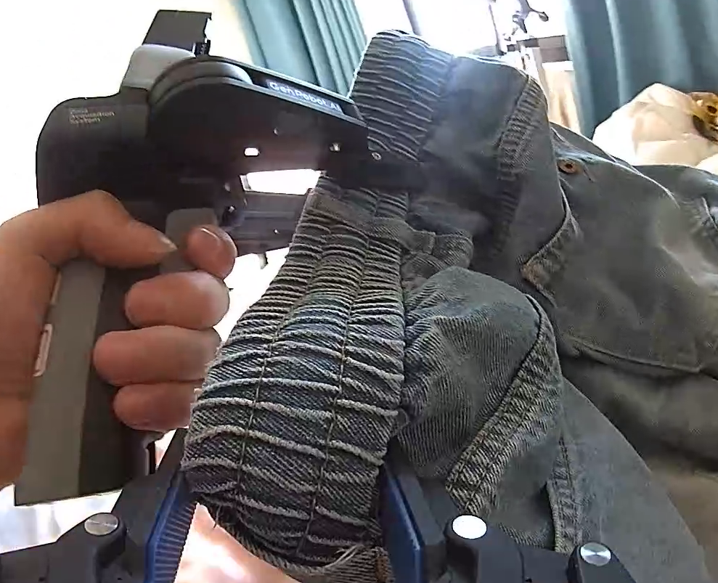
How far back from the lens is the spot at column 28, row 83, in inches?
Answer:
41.5
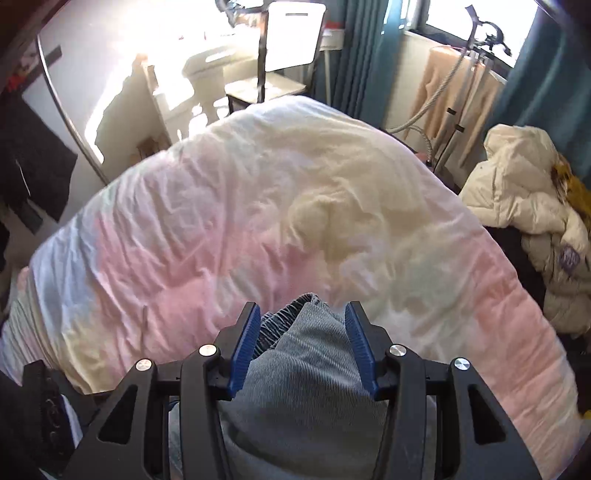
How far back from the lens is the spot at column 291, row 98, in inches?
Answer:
17.2
